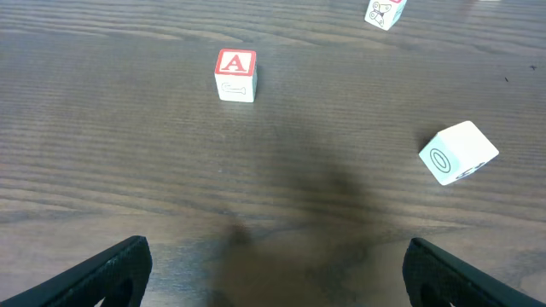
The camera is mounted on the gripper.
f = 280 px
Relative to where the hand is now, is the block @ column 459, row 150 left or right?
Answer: Compared with the jaws, the block @ column 459, row 150 is off to the right.
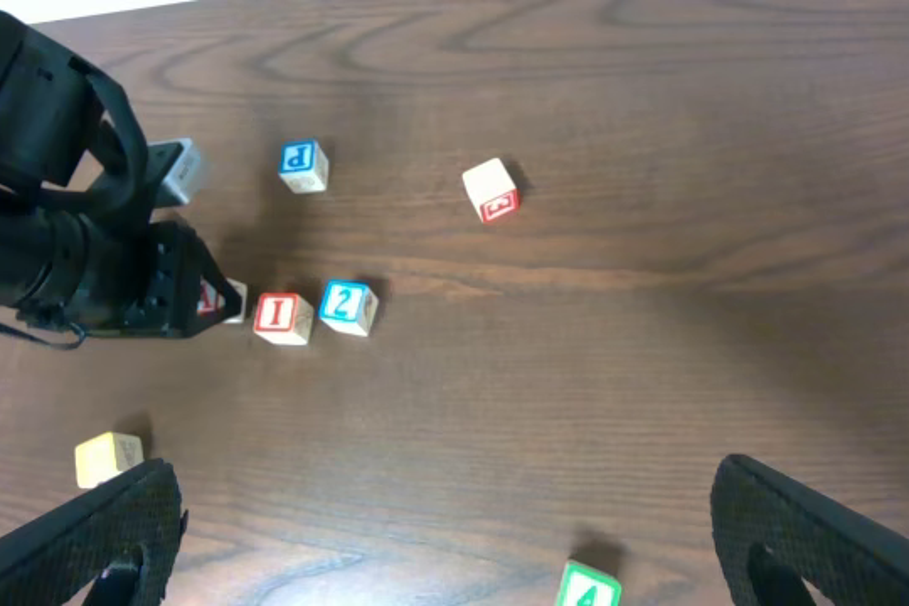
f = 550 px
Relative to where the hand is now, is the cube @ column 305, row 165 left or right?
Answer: Compared with the jaws, the cube @ column 305, row 165 is off to the left.
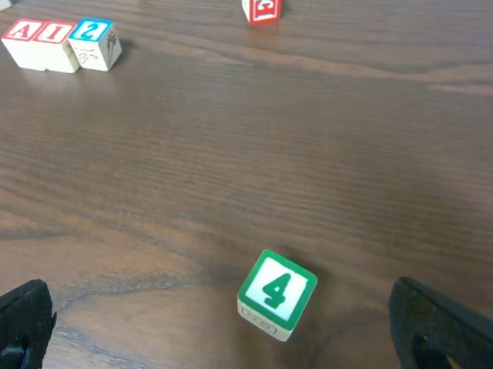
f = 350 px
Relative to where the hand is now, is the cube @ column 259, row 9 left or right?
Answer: Compared with the jaws, the cube @ column 259, row 9 is off to the right.
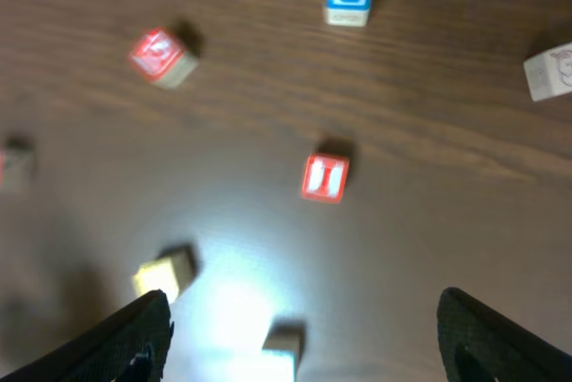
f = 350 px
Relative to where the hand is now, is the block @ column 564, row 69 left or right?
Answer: Compared with the jaws, the block @ column 564, row 69 is off to the right.
